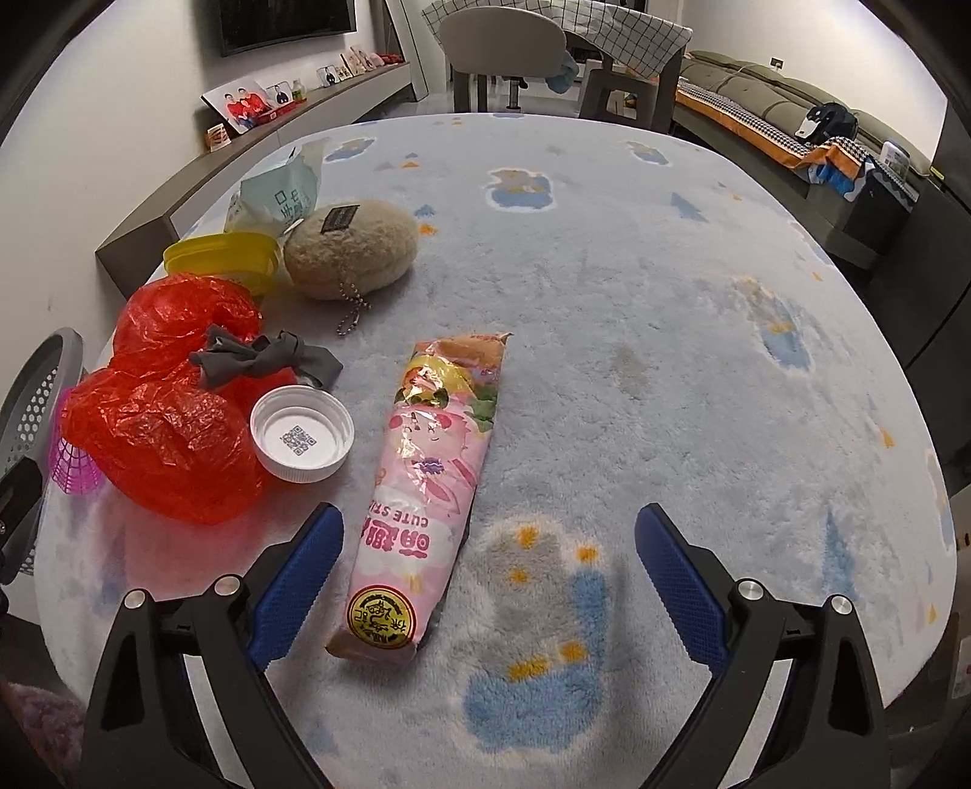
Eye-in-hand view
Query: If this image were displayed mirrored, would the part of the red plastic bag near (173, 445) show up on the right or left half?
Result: right
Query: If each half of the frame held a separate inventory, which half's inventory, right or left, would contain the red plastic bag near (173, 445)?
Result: left
